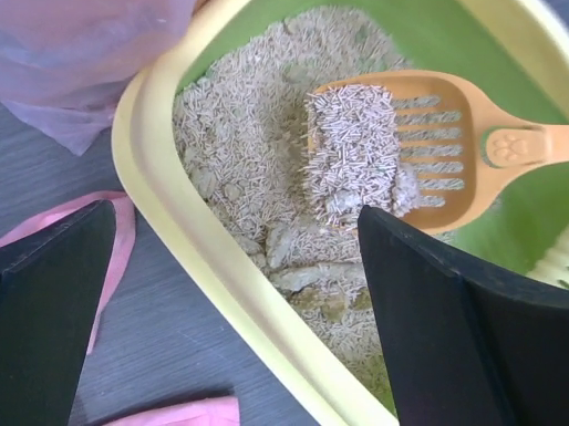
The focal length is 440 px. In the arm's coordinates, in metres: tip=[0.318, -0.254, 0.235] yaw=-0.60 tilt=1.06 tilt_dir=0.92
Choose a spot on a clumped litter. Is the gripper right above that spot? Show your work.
Clumped litter: at (239, 121)
Spot straight below the gripper: (222, 220)
Offset right in the picture: about 0.020 m
Offset up in the picture: about 0.085 m
Picture right, in the arm's axes = (cos(yaw), sin(yaw)) = (cos(-0.60), sin(-0.60)) = (0.825, -0.565)
Picture up, in the arm's axes = (-sin(yaw), cos(yaw)) = (0.565, 0.825)
Move = offset right * picture right + offset up * picture up = 0.020 * (0.825, -0.565) + 0.085 * (0.565, 0.825) = (0.065, 0.059) m
Goal = tip + move = (0.318, -0.254) + (0.065, 0.059) = (0.383, -0.195) m
Distance to move = sqrt(0.065^2 + 0.059^2) = 0.088 m
Lined up (within 0.02 m)? 0.088 >= 0.02, so no
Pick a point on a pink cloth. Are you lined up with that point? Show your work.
Pink cloth: at (124, 238)
Spot straight below the gripper: (222, 220)
Offset right in the picture: about -0.070 m
Offset up in the picture: about -0.009 m
Picture right, in the arm's axes = (cos(yaw), sin(yaw)) = (cos(-0.60), sin(-0.60)) = (0.825, -0.565)
Picture up, in the arm's axes = (-sin(yaw), cos(yaw)) = (0.565, 0.825)
Move = offset right * picture right + offset up * picture up = -0.070 * (0.825, -0.565) + (-0.009) * (0.565, 0.825) = (-0.063, 0.032) m
Goal = tip + move = (0.318, -0.254) + (-0.063, 0.032) = (0.255, -0.222) m
Distance to move = sqrt((-0.063)^2 + 0.032^2) = 0.071 m
Lined up (within 0.02 m)? 0.071 >= 0.02, so no
